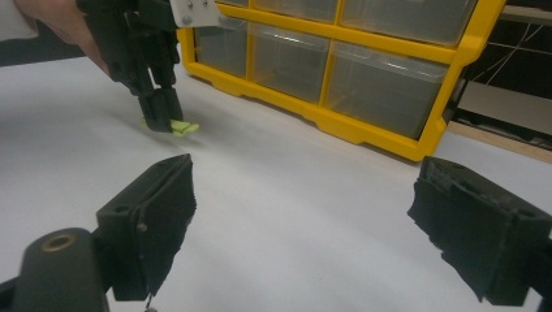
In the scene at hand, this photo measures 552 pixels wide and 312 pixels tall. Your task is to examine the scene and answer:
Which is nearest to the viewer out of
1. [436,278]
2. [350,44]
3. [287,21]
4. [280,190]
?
[436,278]

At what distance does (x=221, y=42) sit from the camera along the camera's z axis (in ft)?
1.355

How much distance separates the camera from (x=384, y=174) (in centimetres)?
28.6

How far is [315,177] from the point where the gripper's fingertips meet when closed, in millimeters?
165

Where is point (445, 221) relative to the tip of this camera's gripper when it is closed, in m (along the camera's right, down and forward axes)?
(0.042, 0.013, -0.029)

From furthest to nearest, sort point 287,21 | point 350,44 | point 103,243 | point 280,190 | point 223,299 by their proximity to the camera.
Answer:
point 287,21 → point 350,44 → point 280,190 → point 223,299 → point 103,243

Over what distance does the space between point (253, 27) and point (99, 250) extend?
13.69 inches

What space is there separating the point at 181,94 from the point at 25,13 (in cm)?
19.4

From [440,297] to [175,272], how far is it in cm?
17.0

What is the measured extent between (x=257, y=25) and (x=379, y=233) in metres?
0.282

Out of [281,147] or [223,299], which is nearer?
[223,299]

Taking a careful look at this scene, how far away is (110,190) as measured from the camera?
236 millimetres

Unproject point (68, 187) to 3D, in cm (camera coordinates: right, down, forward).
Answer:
(-17.4, 2.7, 23.5)

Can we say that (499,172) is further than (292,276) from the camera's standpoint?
Yes

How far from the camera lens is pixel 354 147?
327 mm

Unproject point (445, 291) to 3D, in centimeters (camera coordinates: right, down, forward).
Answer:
(11.1, 8.9, 18.2)

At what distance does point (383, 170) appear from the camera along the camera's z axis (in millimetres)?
292

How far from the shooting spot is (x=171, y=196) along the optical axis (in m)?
0.078

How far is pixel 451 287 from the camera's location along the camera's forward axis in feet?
0.607

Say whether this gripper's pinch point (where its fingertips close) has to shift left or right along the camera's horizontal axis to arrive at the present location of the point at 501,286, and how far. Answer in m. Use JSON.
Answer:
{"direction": "right", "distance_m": 0.047}

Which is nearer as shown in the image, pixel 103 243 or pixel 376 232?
pixel 103 243

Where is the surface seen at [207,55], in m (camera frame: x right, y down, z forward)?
(-0.107, -0.158, 0.445)

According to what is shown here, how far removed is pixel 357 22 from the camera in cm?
28.8

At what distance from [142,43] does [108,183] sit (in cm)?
12.8

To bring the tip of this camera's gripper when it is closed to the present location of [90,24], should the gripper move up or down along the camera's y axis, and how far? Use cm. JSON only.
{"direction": "up", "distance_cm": 10.5}

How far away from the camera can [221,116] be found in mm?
366

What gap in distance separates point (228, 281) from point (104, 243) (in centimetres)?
12.9
